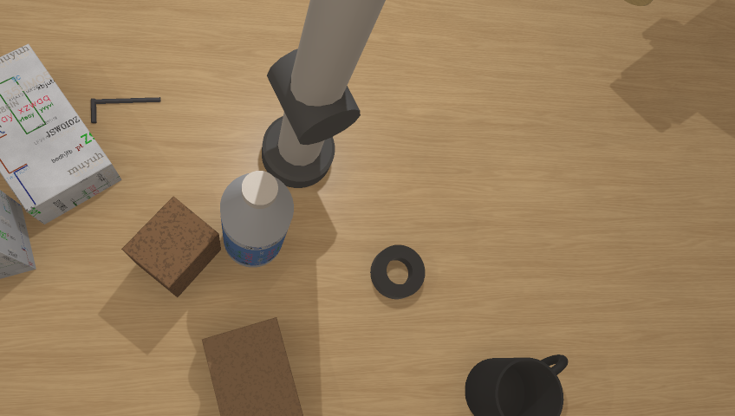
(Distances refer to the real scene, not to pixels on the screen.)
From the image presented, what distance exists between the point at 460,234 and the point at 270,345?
0.910 ft

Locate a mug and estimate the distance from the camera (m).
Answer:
[516,387], 0.708 m

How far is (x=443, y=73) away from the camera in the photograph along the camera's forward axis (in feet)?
2.629

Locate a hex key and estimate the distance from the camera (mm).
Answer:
(117,100), 692 mm

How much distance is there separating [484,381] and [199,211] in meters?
0.376

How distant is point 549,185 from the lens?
0.793 m

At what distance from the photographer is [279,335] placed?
24.60 inches

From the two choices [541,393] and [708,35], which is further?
[708,35]

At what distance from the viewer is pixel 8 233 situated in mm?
574

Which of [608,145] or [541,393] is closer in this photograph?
[541,393]

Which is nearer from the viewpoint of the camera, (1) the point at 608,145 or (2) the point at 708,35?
(1) the point at 608,145

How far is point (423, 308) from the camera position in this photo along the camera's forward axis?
2.340 feet

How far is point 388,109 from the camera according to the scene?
77.0 centimetres

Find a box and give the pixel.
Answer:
(174, 246)

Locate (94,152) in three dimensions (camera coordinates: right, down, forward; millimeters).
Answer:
(-286, -58, 619)

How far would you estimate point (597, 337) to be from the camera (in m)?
0.752

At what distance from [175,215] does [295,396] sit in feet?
0.732

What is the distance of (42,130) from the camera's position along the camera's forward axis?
61.3 cm

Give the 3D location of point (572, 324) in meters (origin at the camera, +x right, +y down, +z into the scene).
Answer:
(0.261, 0.148, 0.749)

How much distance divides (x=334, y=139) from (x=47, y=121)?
32.1 centimetres
